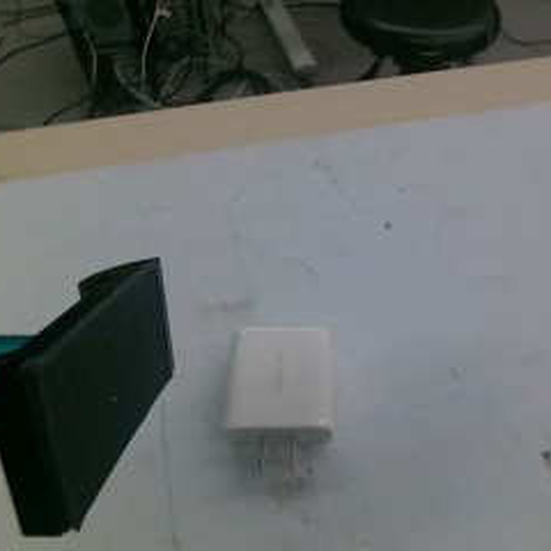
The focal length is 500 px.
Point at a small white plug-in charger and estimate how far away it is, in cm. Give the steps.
Position in the image: (281, 386)
Edges: (278, 329), (278, 441)
Span in the image = 441 - 329 = 112 px
Physical span ≈ 5.0 cm
Distance = focal length × physical span / span in the image = 500 × 5.0 / 112 = 22.3 cm
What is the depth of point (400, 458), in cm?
22.9
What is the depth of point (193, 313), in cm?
26.7
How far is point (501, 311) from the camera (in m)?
0.278
